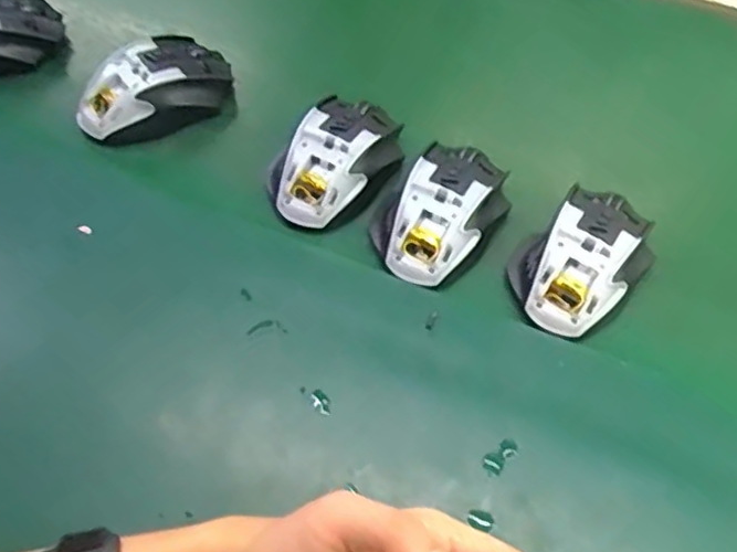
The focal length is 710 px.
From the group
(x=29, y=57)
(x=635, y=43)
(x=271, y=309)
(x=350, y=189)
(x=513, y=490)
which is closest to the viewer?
(x=513, y=490)

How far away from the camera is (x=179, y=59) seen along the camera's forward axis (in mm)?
515

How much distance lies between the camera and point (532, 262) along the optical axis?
1.468 ft

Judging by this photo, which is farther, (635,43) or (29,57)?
(635,43)

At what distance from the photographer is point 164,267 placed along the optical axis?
470mm

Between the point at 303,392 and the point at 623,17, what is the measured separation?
60.2cm

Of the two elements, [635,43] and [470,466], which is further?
[635,43]

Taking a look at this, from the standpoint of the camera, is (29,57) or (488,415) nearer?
(488,415)

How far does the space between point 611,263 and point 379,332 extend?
0.15m

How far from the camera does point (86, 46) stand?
563 millimetres

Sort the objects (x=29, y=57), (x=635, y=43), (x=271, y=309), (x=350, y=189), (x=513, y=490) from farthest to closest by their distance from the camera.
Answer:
(x=635, y=43), (x=29, y=57), (x=350, y=189), (x=271, y=309), (x=513, y=490)

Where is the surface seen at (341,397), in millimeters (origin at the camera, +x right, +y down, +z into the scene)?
(-15, 69, 403)

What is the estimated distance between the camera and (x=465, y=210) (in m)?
0.45

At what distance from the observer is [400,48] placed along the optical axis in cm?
88.7

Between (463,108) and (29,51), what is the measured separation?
530 millimetres

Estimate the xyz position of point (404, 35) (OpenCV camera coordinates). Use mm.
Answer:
(45, -297, 873)

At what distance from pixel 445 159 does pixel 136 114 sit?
0.22m

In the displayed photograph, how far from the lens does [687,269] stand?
892 mm

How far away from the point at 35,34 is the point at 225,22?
0.22m

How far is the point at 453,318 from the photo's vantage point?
1.432ft

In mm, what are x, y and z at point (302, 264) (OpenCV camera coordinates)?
(-43, -7, 455)

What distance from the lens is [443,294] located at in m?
0.45

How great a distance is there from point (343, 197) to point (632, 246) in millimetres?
187
